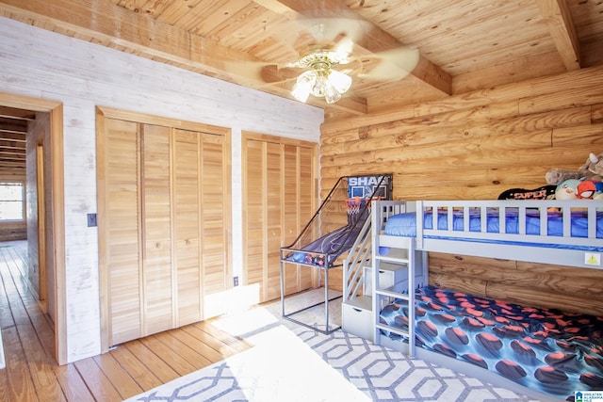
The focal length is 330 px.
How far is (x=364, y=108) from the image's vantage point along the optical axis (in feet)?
13.5

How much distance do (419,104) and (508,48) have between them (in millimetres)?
976

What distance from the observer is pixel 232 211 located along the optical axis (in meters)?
3.67

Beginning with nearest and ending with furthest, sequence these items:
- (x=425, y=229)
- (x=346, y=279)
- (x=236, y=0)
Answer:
(x=236, y=0) < (x=425, y=229) < (x=346, y=279)

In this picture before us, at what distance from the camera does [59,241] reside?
2.56 m

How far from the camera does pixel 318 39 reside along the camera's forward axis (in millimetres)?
2113

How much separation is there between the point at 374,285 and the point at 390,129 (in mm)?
1961

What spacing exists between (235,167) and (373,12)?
2112 mm

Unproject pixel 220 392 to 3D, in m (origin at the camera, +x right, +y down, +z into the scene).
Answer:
(-0.55, 1.28, 2.21)

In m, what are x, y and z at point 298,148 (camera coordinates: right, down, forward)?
(-0.04, -0.70, 4.38)

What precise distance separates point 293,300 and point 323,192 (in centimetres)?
154

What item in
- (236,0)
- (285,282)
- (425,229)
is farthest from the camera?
(285,282)

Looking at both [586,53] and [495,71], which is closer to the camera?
[586,53]

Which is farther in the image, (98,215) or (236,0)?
(98,215)

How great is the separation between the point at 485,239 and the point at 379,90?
2.36m

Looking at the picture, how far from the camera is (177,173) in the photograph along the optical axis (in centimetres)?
323

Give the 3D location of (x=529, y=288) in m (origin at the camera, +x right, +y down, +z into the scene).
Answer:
(2.05, 0.79, 2.97)

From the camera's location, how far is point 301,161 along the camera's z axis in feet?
14.6

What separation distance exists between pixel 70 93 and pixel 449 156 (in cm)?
349

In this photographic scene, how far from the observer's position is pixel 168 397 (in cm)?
216

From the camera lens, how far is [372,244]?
9.45 feet

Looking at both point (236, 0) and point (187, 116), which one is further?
point (187, 116)

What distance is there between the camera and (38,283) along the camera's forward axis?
4.34 meters
